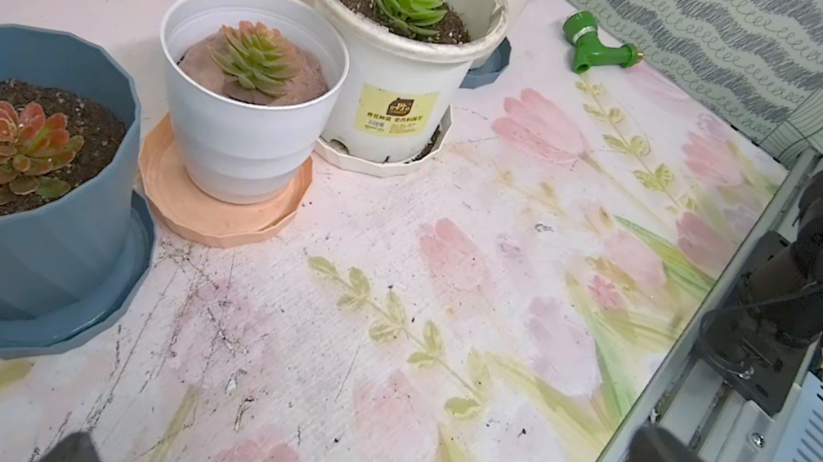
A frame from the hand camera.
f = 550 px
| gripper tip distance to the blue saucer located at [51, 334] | 31.5 centimetres |
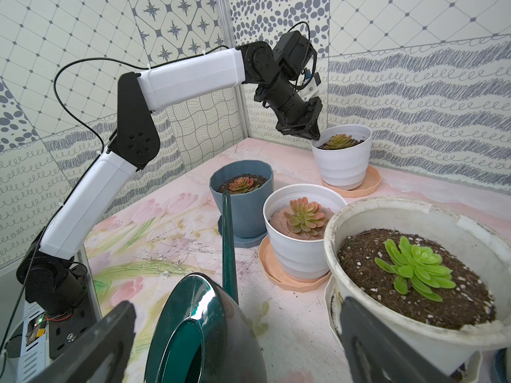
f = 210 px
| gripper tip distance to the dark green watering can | 13.0 centimetres |
